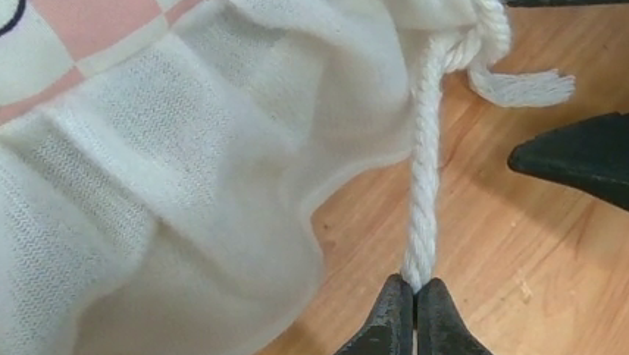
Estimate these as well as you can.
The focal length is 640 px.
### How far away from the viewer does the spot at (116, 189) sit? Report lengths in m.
~0.111m.

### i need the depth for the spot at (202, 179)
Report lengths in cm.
~12.0cm.

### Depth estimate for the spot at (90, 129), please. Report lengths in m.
~0.108m.

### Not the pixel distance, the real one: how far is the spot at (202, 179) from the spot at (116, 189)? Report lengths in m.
~0.015m.

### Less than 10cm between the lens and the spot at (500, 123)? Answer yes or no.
No.

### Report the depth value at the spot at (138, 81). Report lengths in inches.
~4.4in.

